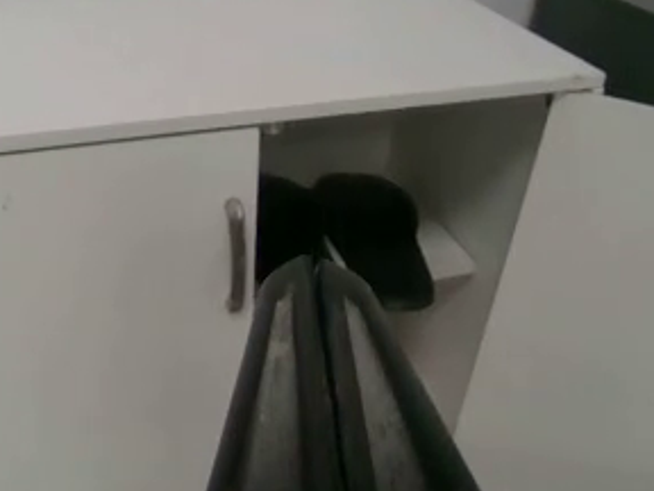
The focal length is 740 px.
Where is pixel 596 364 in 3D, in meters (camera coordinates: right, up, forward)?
(0.238, -0.108, 0.685)

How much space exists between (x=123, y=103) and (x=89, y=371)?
0.20 metres

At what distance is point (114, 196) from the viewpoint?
466mm

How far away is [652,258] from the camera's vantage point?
2.030 feet

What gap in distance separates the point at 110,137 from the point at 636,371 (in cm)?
49.2

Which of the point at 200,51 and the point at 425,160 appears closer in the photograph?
the point at 200,51

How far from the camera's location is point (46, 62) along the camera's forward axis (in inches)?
20.16

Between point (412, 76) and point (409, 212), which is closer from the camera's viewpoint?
point (412, 76)

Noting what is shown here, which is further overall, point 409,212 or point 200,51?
point 409,212

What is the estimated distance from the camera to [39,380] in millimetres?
518

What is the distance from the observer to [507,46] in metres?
0.60

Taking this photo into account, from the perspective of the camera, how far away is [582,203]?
24.47 inches

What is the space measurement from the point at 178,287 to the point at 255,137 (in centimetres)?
12.2

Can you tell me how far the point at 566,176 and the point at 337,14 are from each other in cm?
22.8

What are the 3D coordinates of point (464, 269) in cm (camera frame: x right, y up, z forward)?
(13.2, -2.5, 74.9)

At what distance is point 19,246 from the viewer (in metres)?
0.45

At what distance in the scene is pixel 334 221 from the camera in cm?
77.7

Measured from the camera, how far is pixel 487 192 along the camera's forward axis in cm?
71.5

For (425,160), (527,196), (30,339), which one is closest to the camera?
(30,339)

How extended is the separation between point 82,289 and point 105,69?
0.15m

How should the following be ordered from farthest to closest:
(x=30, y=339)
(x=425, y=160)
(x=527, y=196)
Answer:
(x=425, y=160), (x=527, y=196), (x=30, y=339)

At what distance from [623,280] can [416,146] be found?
283 mm

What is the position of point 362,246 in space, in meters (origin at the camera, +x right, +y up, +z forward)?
(0.033, -0.002, 0.747)
